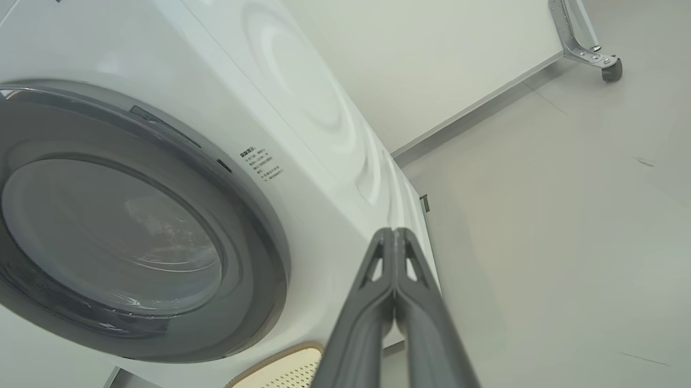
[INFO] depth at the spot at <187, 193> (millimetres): 429
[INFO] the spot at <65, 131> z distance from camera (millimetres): 391
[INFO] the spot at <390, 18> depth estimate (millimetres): 977
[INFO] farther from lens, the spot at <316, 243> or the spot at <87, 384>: spot at <87, 384>
